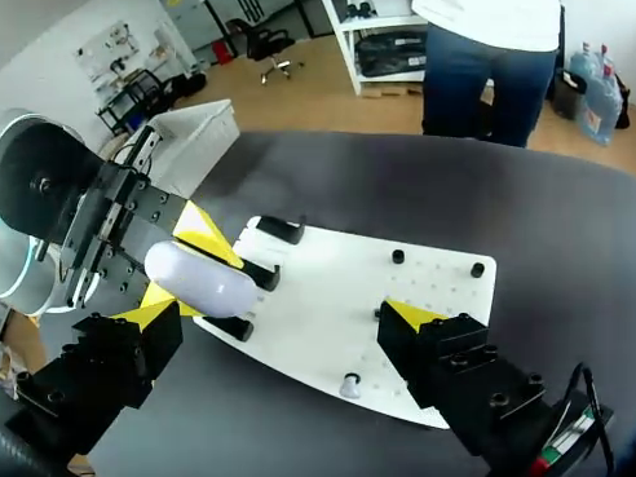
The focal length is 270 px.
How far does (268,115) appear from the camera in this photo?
2151 mm

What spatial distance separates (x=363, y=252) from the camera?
0.918 feet

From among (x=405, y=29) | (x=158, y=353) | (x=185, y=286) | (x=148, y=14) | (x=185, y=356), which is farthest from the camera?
(x=148, y=14)

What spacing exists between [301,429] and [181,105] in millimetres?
4302

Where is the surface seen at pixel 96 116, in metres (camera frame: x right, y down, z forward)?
(-3.504, -1.865, 2.966)

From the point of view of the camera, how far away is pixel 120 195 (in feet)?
0.445

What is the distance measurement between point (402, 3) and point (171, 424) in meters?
1.952

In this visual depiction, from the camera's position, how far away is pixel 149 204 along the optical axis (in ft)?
0.451

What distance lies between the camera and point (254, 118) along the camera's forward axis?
220.3 centimetres

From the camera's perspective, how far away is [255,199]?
0.391m

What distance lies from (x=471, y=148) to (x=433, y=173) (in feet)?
0.248

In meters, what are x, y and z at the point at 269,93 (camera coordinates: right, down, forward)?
(-0.461, -1.437, 2.423)

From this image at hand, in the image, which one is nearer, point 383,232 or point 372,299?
point 372,299

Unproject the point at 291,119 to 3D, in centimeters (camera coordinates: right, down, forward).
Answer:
(-19.5, -92.4, 198.5)

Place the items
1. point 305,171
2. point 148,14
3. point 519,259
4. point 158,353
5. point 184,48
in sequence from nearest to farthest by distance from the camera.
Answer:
point 158,353
point 519,259
point 305,171
point 148,14
point 184,48

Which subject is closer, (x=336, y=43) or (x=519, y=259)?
(x=519, y=259)

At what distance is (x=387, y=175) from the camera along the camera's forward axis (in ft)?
1.108

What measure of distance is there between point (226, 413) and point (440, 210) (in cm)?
31.1

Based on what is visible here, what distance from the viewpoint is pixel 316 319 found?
25.5cm

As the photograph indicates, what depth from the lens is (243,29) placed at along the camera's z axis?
79.67 inches

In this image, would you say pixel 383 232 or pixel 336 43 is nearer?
pixel 383 232

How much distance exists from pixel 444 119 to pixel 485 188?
1.750 feet

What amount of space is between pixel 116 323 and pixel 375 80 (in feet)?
6.861
